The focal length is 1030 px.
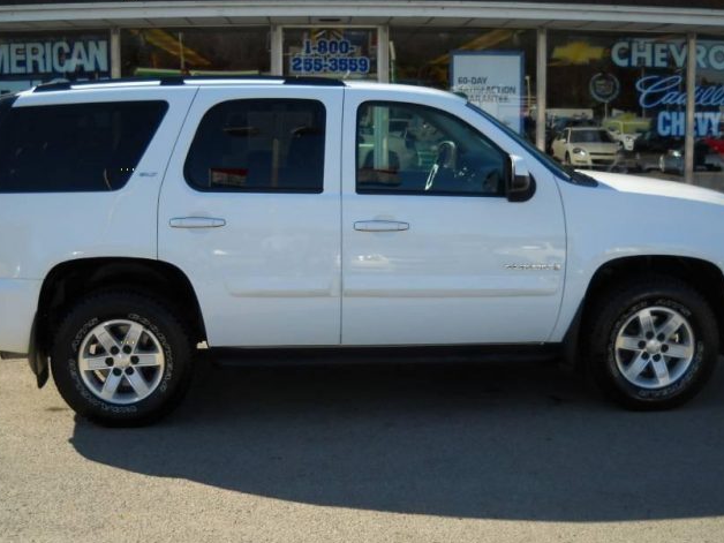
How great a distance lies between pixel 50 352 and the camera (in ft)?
19.6

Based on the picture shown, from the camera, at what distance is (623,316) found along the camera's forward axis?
242 inches

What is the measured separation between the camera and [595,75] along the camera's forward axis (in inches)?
604

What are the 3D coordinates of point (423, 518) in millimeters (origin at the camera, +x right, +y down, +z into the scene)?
(276, 1106, 4623)

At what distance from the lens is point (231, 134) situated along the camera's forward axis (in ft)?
19.8

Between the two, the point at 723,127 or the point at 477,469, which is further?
the point at 723,127

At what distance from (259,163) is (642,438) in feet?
8.78

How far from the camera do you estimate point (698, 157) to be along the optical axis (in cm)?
1567

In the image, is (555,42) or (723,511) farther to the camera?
(555,42)

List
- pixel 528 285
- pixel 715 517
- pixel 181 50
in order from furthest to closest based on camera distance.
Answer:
pixel 181 50, pixel 528 285, pixel 715 517

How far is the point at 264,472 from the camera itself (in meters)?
5.27

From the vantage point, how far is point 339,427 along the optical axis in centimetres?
604

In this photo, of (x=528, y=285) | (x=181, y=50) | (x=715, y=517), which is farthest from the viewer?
(x=181, y=50)

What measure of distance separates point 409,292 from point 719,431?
1.93 meters

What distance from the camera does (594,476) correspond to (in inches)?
203

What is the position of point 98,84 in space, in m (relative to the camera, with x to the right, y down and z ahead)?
(-1.59, -1.12, 6.22)

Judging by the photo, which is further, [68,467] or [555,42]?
[555,42]

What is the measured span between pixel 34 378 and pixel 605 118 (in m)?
10.6

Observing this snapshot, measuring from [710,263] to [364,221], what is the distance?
2.11 metres

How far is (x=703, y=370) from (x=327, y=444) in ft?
7.64

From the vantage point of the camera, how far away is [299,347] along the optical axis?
6058mm

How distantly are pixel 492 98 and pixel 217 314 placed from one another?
1010cm

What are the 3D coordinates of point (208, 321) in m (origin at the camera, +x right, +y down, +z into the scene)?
(-0.88, 0.28, 5.92)
